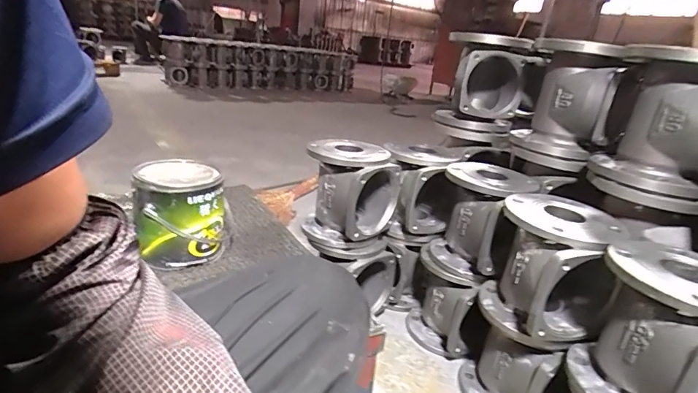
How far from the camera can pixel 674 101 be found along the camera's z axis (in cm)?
64.8

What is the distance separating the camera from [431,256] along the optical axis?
0.91m

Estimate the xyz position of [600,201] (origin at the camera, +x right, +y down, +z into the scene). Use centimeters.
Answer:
(44.0, 1.0, 74.3)

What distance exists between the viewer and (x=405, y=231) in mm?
971

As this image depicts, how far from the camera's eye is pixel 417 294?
1.17 meters

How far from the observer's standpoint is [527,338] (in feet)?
2.22

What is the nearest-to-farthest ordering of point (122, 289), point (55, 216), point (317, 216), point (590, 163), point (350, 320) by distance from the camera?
point (55, 216), point (122, 289), point (350, 320), point (590, 163), point (317, 216)

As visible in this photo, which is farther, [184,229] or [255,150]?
[255,150]

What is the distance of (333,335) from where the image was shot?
0.33 m

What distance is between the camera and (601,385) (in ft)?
1.90

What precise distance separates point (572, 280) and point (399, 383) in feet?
1.23

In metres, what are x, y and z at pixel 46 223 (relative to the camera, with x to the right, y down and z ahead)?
(-0.175, 0.015, 0.245)

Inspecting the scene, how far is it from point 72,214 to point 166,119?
235.6cm

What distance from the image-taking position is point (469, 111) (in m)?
1.01

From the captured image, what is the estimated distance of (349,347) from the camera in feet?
1.09

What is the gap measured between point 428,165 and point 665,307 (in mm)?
498

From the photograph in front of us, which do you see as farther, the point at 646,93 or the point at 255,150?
the point at 255,150

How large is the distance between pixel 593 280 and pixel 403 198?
1.411 feet

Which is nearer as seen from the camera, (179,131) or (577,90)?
(577,90)

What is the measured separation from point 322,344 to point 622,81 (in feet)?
2.46

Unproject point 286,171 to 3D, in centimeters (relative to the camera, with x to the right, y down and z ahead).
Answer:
(-29.9, -12.1, 203.5)

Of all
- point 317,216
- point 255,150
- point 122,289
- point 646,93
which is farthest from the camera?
point 255,150

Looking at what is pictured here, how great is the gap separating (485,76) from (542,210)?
1.475ft
